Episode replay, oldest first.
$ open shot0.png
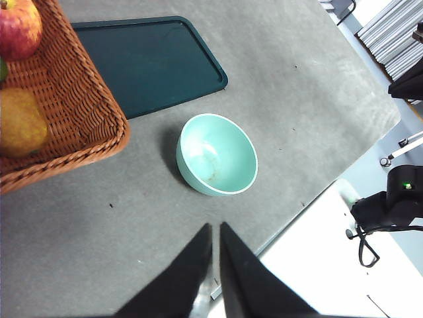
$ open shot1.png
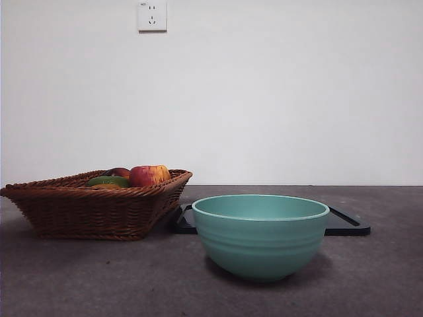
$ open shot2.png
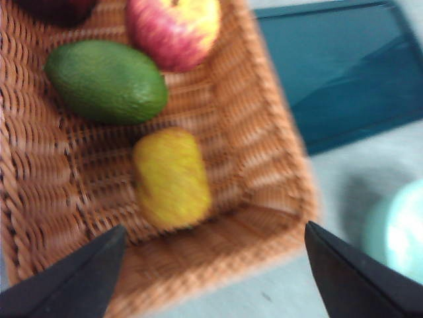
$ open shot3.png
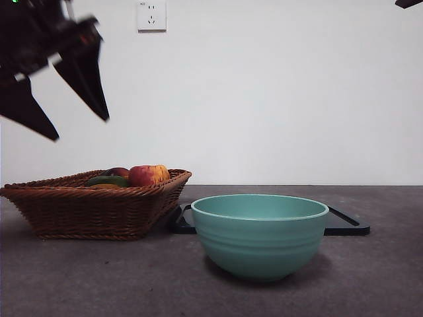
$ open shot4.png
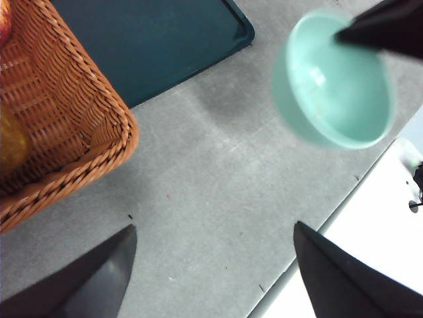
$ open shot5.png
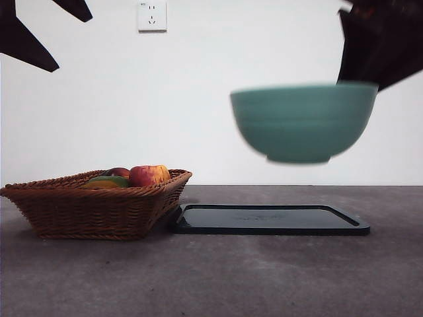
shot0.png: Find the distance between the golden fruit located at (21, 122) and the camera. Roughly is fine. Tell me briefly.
Its depth is about 0.29 m.
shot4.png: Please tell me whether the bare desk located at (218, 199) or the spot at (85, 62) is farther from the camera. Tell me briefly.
The bare desk located at (218, 199), it's more distant.
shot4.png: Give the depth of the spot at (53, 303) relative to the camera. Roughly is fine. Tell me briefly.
Maybe 0.07 m.
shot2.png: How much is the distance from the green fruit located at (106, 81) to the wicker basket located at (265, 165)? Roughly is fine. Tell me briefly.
Around 0.13 m.
